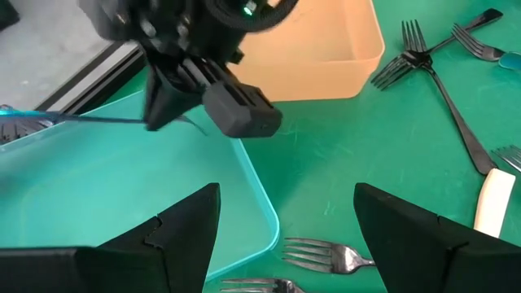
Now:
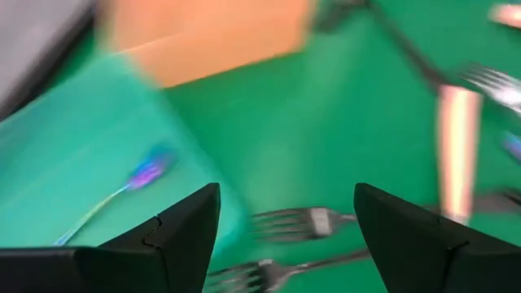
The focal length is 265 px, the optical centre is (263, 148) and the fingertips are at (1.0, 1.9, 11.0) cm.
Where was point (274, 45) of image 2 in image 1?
[341, 90]
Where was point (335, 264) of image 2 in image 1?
out of view
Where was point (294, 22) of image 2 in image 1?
[367, 76]
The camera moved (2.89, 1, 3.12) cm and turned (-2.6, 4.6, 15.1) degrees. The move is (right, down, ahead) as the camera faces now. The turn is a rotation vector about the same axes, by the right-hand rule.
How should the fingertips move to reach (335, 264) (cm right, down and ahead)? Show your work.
In image 1: out of view, so can't triangulate
Depth: about 19.8 cm
Right of the camera = (x - centre x) * depth / focal length = (335 - 263) * 19.8 / 265 = 5.4 cm
Down from the camera = (y - centre y) * depth / focal length = (264 - 148) * 19.8 / 265 = 8.7 cm
Offset = (right, down, depth) - fingertips = (5.4, 8.7, 19.8) - (1.0, 1.9, 11.0) = (4.4, 6.8, 8.8) cm
Between the fingers? no
